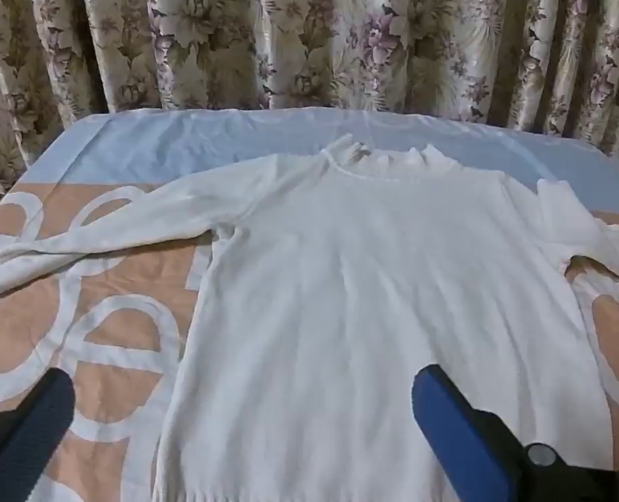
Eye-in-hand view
[INFO] depth reading for the peach-and-white patterned cover @ (80, 357): 11.8 inches.
[INFO] range the peach-and-white patterned cover @ (80, 357) to the spot at pixel (207, 275): 5.4 inches.
[INFO] depth to the spot at pixel (539, 237): 16.9 inches.
[INFO] lens-to-spot at pixel (222, 342) distance: 12.6 inches.
[INFO] real distance the spot at pixel (539, 237) to the spot at pixel (453, 170): 6.3 inches.
[INFO] depth at the spot at pixel (453, 170): 21.2 inches.
[INFO] the spot at pixel (142, 443) depth from viewpoint: 9.9 inches.
[INFO] the spot at pixel (207, 275) z distance from camera: 14.5 inches.
